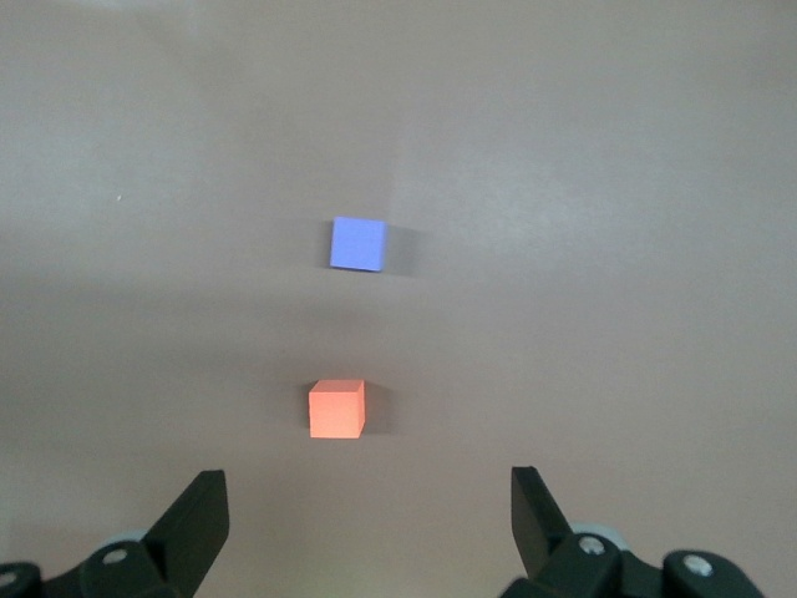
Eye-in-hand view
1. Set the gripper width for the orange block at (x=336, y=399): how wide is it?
6.9 cm
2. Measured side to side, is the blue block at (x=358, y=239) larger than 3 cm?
yes
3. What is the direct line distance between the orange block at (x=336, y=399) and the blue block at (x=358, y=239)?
20.0 cm
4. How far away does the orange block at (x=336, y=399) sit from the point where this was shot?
60.4 cm
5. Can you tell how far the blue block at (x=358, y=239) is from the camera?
57.7 cm
